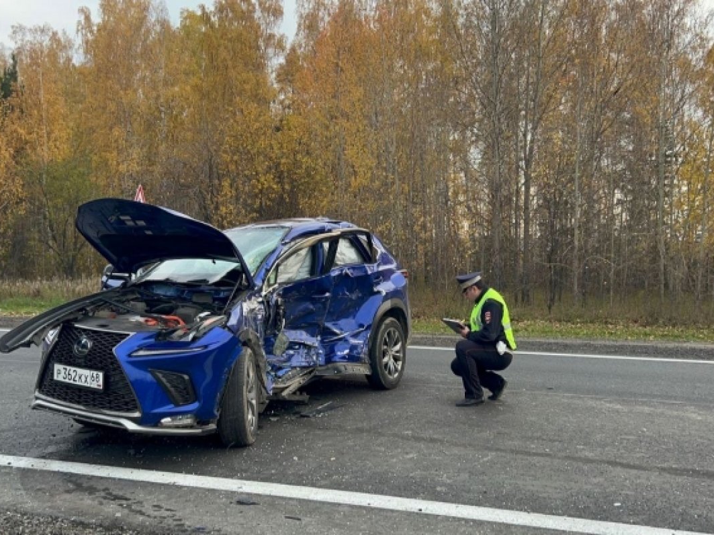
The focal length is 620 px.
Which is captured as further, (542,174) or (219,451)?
(542,174)

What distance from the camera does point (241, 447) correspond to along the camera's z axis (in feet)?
16.0

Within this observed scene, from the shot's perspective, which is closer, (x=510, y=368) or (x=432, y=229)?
(x=510, y=368)

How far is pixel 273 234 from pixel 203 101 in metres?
24.6

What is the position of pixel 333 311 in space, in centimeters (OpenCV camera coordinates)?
(-24, 45, 630)

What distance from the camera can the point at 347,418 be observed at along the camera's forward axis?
5.77 meters

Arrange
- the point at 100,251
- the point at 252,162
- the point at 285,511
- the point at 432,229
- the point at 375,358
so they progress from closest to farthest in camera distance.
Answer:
the point at 285,511, the point at 100,251, the point at 375,358, the point at 432,229, the point at 252,162

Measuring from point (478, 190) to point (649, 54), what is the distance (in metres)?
6.30

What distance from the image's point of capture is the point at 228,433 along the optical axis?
4.75 metres

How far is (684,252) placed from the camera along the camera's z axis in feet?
66.7

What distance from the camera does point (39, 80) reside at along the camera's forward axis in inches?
1297

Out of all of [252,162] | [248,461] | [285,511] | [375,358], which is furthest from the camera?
[252,162]

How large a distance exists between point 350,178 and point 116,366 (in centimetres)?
1926

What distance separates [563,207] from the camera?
60.0ft

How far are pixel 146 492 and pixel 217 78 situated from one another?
26946 millimetres

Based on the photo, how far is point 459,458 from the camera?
15.3 feet

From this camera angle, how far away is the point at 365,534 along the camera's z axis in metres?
3.42

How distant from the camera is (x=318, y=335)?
6063mm

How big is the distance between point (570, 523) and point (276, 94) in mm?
26379

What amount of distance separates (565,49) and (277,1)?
17.1 m

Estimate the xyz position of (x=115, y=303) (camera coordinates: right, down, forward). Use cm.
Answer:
(-196, 29, 502)

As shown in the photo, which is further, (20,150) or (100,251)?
(20,150)

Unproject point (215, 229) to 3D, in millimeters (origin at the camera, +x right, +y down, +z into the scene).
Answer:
(-1135, -308, 4978)
